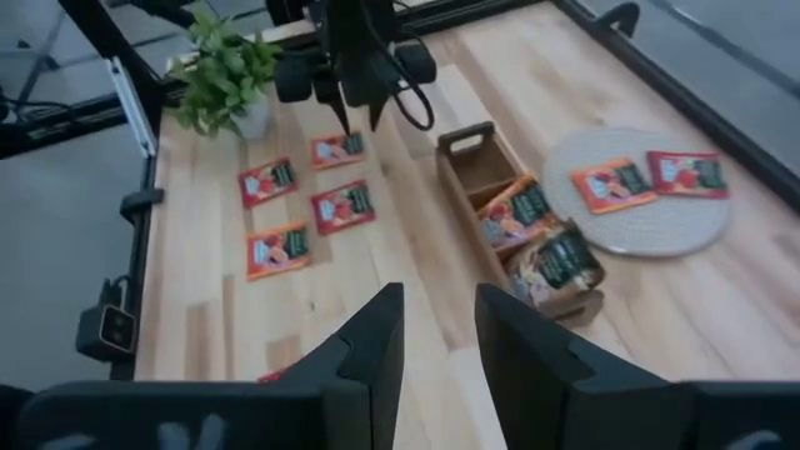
find the forward offset of the wooden tray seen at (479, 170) from the fingertips along the gripper's axis
0.412 meters from the fingertips.

how far sideways is the wooden tray from the tool tip
0.087 meters right or so.

